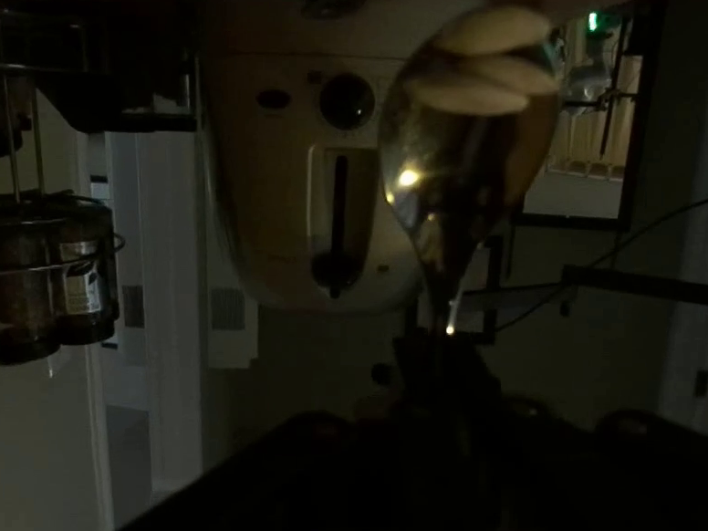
| distance from camera to the spot at pixel x=664, y=143 | 245 centimeters |
| the spot at pixel x=702, y=126 or the spot at pixel x=206, y=296 in front | the spot at pixel x=206, y=296 |
| the spot at pixel x=369, y=260 / the spot at pixel x=702, y=126 distance | 235 centimeters |
| Euclidean distance the spot at pixel x=380, y=295 to the spot at pixel x=17, y=12 | 28 centimeters |
| farther item, the spot at pixel x=256, y=400 vs the spot at pixel x=369, y=260 | the spot at pixel x=256, y=400 |
| lens-to-spot at pixel x=17, y=12 distance | 41 centimeters |
| direct distance the spot at pixel x=256, y=400–the spot at pixel x=206, y=296 | 62 centimeters |
